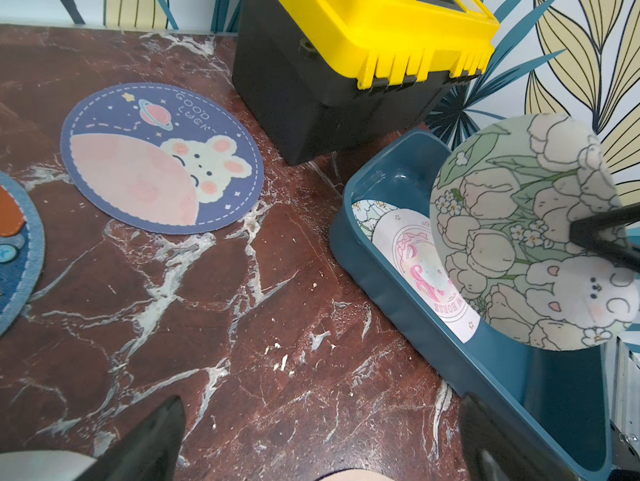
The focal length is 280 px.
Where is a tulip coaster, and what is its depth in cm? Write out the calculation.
Location: (524, 180)
Edge pixels: (505, 120), (554, 350)
Size in pixels = sqrt((554 - 505)^2 + (350 - 120)^2) = 235 px
True size ≈ 18.6 cm
Distance = focal length * true size / size in pixels = 280 * 18.6 / 235 = 22.2 cm
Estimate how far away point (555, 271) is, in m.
0.225
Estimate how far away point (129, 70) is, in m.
0.303
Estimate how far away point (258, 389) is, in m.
0.223
